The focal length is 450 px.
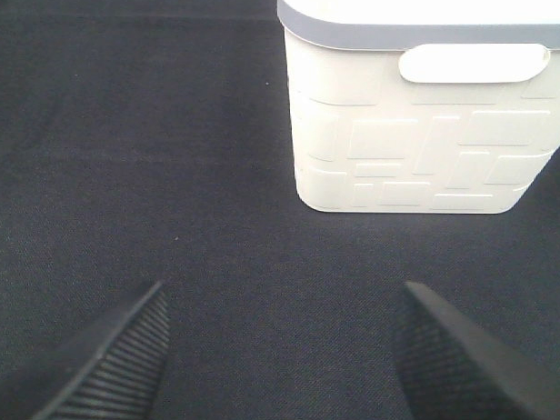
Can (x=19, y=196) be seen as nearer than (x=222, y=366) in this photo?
No

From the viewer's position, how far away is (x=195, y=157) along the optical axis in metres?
0.494

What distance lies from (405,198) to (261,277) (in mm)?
152

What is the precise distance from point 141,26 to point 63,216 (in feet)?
1.108

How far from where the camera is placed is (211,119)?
53.1 centimetres

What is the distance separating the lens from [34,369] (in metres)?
0.078

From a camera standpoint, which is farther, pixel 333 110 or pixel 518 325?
pixel 518 325

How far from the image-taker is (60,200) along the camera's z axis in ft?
1.500

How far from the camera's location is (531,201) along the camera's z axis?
460 millimetres

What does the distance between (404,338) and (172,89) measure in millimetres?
515

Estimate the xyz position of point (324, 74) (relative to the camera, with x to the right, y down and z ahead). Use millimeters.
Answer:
(30, -93, 311)

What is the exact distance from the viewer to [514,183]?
400 millimetres

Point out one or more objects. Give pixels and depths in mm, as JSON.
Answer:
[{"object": "white basket", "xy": [416, 131], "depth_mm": 349}]

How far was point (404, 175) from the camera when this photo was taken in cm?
39.4

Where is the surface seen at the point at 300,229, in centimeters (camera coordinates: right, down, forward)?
(2.0, 1.9, 43.8)

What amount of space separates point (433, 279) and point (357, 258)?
0.221 feet

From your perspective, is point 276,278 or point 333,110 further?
point 276,278

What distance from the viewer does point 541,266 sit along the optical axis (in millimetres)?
413
